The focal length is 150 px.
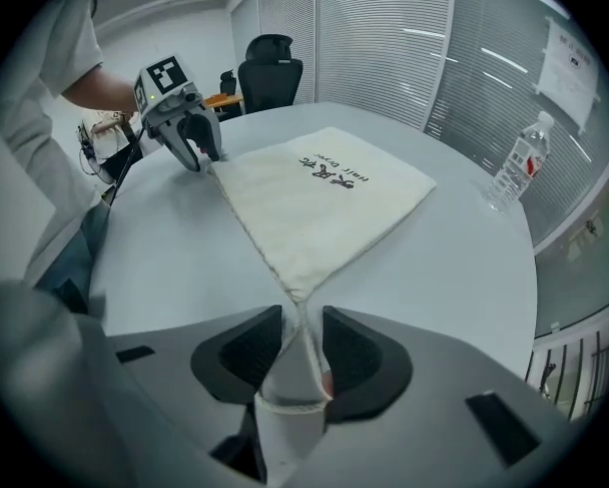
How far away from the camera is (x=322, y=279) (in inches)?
5.17

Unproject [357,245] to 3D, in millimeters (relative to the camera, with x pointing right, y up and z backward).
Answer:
(49, -1, -137)

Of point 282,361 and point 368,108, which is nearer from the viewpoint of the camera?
point 282,361

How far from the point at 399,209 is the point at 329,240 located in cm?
10.1

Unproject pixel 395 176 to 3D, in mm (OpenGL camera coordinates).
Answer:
(144, 105, -206)

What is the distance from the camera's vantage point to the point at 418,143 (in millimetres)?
329

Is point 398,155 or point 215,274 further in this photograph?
point 398,155

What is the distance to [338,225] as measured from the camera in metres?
0.150

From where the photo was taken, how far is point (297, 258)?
0.133 m

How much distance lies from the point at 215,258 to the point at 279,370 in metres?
0.120

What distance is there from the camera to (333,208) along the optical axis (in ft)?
0.540

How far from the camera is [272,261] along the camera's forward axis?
14.2cm

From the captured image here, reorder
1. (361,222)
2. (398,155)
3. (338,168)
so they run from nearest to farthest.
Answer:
(361,222)
(338,168)
(398,155)

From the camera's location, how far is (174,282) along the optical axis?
0.130 m

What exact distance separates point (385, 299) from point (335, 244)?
0.068m

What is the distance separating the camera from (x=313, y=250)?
0.443 ft

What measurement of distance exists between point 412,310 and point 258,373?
13.3 centimetres

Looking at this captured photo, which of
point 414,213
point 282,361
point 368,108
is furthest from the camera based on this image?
point 368,108

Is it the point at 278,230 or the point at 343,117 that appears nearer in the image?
the point at 278,230

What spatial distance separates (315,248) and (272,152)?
21.1 cm

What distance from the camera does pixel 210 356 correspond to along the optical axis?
47 millimetres

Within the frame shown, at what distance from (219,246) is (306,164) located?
171mm

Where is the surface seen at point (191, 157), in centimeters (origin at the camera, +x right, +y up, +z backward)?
(-18.2, 13.6, -18.9)
